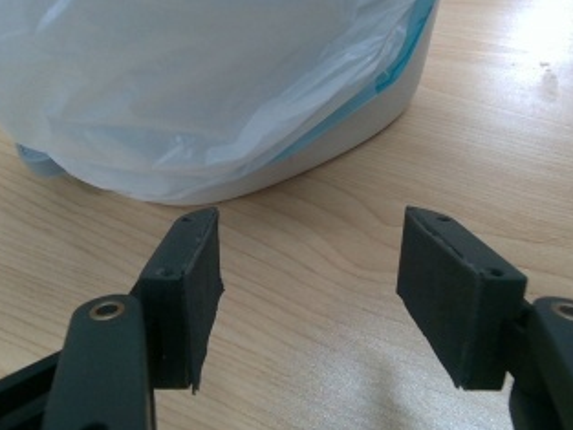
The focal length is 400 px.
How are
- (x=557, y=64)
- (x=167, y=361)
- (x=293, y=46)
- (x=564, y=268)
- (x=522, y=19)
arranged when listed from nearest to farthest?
(x=167, y=361)
(x=293, y=46)
(x=564, y=268)
(x=557, y=64)
(x=522, y=19)

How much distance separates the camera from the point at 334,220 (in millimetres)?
176

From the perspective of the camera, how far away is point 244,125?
12.8 cm

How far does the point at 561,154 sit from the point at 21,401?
221mm

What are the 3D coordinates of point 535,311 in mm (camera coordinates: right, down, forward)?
(41, 16, 67)

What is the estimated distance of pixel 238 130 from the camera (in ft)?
0.42

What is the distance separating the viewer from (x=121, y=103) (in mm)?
102

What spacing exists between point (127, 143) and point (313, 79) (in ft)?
0.20

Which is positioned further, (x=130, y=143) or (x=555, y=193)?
(x=555, y=193)

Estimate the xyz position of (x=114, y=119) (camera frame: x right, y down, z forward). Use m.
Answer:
(-0.047, -0.026, 0.107)

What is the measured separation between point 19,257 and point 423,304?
17.5cm

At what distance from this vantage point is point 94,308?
0.07 meters

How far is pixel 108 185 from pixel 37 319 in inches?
2.42

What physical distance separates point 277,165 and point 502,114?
0.12 metres

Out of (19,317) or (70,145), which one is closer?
(70,145)

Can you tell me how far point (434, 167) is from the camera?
0.626ft

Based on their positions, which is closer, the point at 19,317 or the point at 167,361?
the point at 167,361

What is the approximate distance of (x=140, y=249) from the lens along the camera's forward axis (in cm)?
17.4

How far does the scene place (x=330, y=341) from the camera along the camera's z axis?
0.14 m

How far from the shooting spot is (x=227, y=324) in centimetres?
14.9

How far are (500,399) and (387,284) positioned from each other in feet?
0.17

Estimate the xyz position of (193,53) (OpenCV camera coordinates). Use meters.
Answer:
(-0.023, -0.040, 0.098)

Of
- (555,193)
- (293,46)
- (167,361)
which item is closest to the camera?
(167,361)
